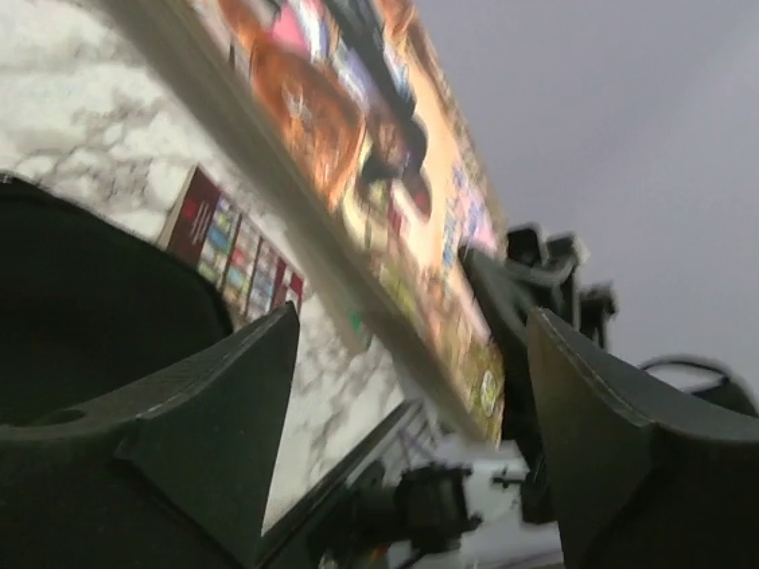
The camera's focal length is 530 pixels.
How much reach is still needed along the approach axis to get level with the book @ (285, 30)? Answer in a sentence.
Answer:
Along where the gripper points, the separation between its tips and the book @ (285, 30) is 0.036 m.
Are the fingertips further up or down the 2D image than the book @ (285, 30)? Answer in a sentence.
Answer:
The fingertips are further down in the 2D image.
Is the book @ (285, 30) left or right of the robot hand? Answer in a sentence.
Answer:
The book @ (285, 30) lies to the gripper's left.
